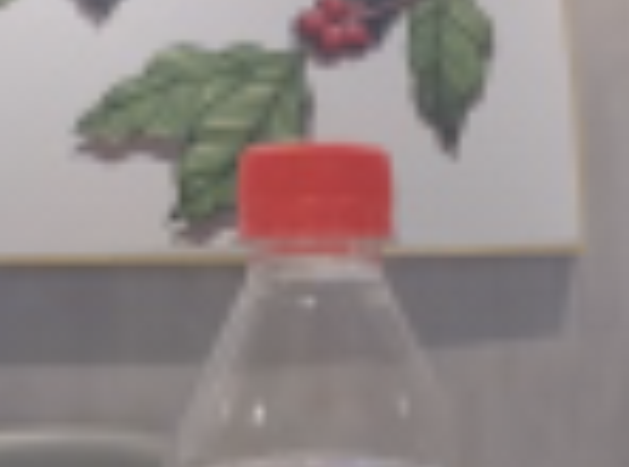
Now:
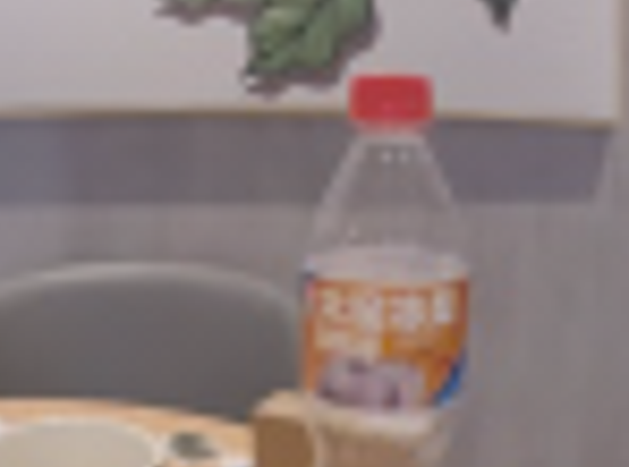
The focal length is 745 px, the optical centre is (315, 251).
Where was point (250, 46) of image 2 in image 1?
[176, 187]
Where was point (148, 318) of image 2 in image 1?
out of view
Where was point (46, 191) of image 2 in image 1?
out of view
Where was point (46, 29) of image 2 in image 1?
out of view
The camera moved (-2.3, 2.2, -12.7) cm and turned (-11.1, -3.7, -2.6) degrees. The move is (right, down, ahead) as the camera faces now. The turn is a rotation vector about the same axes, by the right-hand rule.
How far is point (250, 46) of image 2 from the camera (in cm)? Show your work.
In image 1: (176, 187)
Lens distortion: small
With the camera's turn undone = (176, 187) rotated by (11.1, 3.7, 2.6) degrees = (228, 33)
Parallax in x = 228 − 250 = -22 px
Pixels from centre = 228 − 315 = -87 px
Depth = (focal length × move right − pixels from centre × move ahead) / parallax = (745 × (-2.3) − (-87) × (-12.7)) / (-22) = (-1713.5 − 1104.9) / (-22) = -2818.4 / (-22) = 128.1 cm
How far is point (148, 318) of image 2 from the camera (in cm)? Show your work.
In image 1: out of view, so can't triangulate
Depth by eye ≈ 121.1 cm
